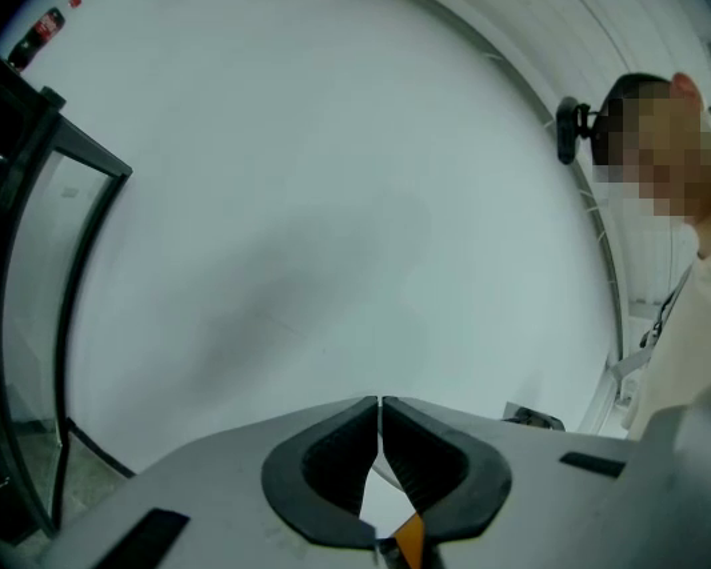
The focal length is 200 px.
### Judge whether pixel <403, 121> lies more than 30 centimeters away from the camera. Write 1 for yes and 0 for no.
1

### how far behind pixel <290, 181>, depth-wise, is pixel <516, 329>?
21.9 centimeters

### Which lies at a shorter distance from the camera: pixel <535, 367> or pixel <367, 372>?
pixel <367, 372>

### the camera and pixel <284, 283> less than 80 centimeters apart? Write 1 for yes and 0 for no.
1

